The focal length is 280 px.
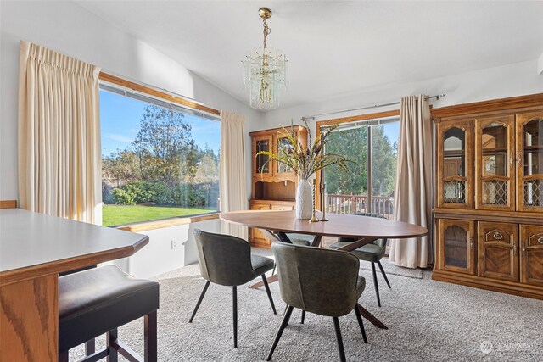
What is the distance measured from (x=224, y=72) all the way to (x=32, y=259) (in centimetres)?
351

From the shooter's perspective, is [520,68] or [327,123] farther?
[327,123]

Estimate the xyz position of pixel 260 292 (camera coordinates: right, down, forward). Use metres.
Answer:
(-0.11, 1.13, 2.81)

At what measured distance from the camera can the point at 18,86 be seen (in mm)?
2326

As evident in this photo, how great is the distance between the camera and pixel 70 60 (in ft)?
8.48

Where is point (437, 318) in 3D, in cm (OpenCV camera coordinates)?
(137, 113, 227)

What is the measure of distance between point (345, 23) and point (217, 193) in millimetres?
2968

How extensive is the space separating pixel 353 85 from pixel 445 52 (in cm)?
115

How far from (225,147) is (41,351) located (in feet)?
12.1

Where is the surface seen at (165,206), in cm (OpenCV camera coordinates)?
(-142, 34, 366)

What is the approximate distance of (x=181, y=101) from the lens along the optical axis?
3.79 metres

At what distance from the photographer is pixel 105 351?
56.8 inches

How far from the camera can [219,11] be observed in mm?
2592

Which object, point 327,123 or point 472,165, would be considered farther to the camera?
point 327,123

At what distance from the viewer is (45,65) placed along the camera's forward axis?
244cm

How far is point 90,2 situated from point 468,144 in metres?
4.11

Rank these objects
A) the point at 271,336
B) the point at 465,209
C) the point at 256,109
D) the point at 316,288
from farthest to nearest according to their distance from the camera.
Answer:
the point at 256,109, the point at 465,209, the point at 271,336, the point at 316,288

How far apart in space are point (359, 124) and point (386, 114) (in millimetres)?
397

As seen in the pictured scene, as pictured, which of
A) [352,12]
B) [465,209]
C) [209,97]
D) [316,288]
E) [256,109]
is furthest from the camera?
[256,109]

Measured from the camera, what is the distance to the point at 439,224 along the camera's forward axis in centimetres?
310

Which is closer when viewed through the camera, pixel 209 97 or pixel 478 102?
pixel 478 102

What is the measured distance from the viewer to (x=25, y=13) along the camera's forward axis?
2334 mm

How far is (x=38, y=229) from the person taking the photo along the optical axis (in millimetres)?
1192
